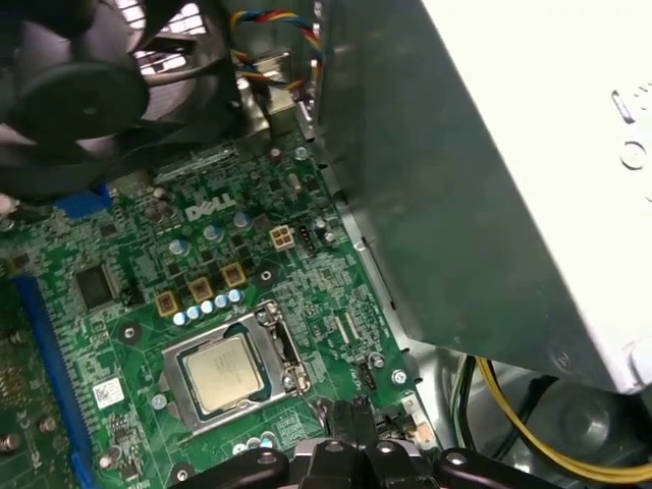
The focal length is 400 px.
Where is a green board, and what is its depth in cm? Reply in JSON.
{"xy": [320, 287], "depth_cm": 21.5}
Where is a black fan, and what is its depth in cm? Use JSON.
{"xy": [85, 119], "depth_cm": 12.6}
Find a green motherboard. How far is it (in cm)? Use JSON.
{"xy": [211, 303], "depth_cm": 20.4}
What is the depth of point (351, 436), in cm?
12.2
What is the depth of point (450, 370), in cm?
22.1
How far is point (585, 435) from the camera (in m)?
0.224
